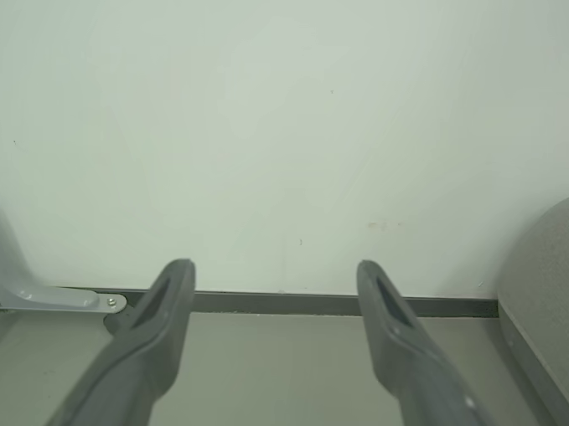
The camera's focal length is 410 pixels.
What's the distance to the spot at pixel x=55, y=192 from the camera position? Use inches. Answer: 25 inches
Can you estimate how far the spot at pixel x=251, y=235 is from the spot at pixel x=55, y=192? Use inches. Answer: 13 inches
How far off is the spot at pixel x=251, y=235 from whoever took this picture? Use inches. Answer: 28 inches
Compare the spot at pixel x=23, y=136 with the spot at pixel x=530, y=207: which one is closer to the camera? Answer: the spot at pixel x=23, y=136
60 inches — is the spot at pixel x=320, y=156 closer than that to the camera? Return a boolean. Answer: true
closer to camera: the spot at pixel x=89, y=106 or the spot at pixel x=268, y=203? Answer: the spot at pixel x=89, y=106
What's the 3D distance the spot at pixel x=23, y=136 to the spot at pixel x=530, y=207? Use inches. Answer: 32 inches
